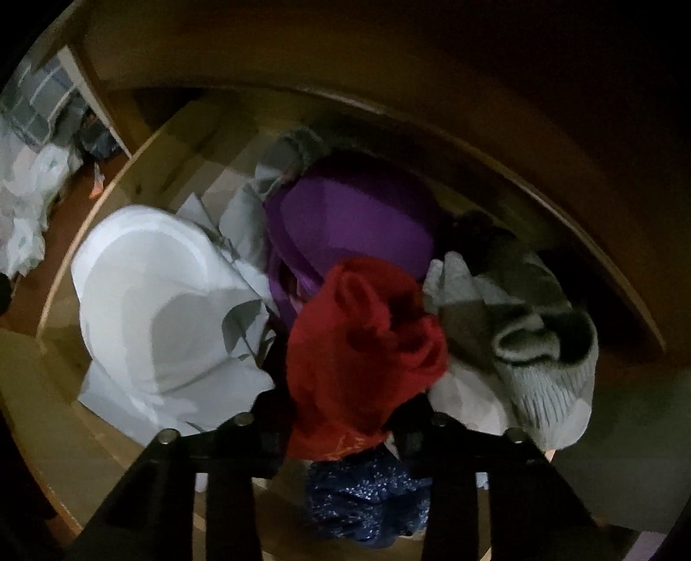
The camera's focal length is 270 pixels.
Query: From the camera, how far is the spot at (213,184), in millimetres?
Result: Its depth is about 181 millimetres.
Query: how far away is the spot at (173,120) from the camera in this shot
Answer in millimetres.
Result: It's 136 millimetres away.
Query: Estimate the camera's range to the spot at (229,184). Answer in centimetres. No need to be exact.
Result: I'd say 18 centimetres.
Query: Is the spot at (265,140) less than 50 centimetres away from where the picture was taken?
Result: yep
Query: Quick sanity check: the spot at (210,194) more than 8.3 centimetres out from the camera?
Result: yep
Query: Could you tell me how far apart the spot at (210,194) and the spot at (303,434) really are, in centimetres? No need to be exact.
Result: 18 centimetres
